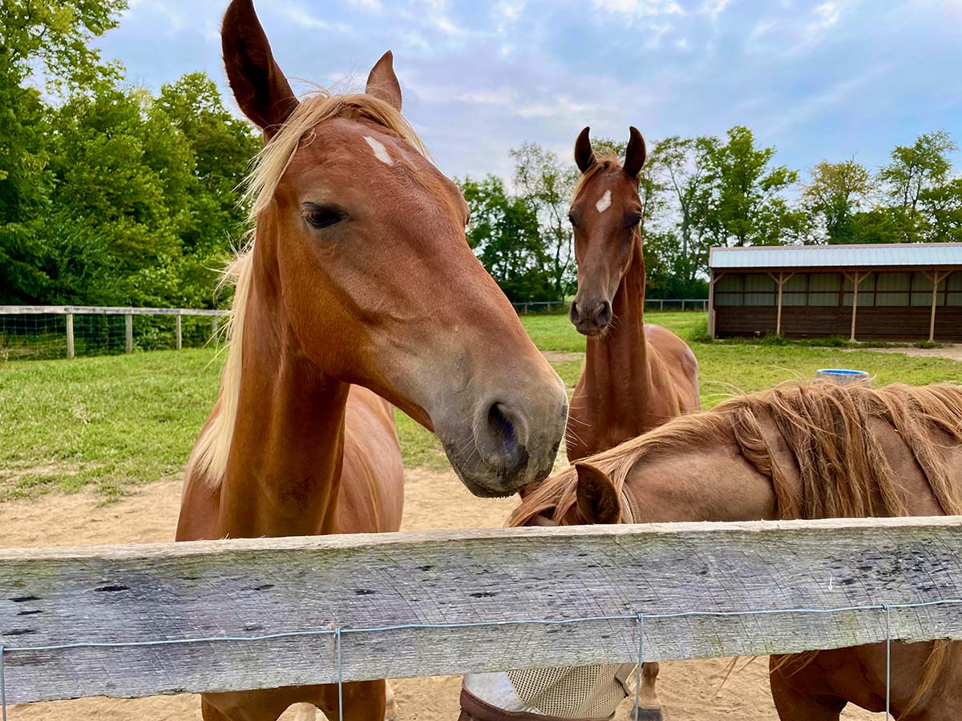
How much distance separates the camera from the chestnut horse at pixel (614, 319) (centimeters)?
~219.8 cm
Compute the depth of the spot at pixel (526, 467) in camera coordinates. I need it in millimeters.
~804 mm
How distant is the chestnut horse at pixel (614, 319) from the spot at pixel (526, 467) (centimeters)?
~146.6 cm
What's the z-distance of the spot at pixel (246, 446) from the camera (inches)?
~43.8 in
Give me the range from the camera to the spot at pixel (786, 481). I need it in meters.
~1.117 m
